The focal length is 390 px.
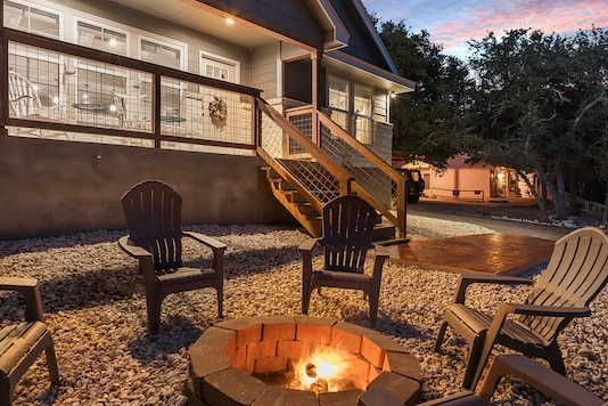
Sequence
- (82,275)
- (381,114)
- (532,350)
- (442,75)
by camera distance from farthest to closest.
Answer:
(442,75) → (381,114) → (82,275) → (532,350)

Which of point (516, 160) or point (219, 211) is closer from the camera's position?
point (219, 211)

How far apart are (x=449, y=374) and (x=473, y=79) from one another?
16.5 meters

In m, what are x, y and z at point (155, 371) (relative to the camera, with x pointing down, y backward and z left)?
(1.08, -2.50, 0.96)

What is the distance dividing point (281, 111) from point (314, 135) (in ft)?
5.00

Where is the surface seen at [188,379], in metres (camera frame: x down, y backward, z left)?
(0.98, -2.17, 0.65)

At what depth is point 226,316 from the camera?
3.43 m

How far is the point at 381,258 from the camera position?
3443 mm

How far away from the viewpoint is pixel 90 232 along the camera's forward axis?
5459 millimetres

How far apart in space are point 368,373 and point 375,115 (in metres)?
11.6

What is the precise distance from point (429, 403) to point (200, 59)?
9023 millimetres

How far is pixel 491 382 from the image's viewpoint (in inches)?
72.9

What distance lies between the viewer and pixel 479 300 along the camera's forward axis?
13.6ft

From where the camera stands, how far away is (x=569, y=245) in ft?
9.56

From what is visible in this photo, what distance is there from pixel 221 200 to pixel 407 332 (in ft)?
14.8

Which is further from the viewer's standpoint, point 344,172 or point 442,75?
point 442,75

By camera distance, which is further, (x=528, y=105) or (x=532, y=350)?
(x=528, y=105)

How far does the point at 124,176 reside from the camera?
5849mm

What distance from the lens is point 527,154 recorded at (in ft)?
43.9

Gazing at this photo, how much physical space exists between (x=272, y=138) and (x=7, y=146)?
5824 millimetres

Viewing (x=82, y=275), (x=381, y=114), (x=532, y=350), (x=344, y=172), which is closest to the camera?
(x=532, y=350)

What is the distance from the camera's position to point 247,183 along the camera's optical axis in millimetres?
7314

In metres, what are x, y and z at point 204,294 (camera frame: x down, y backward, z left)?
(0.93, -3.93, 1.01)
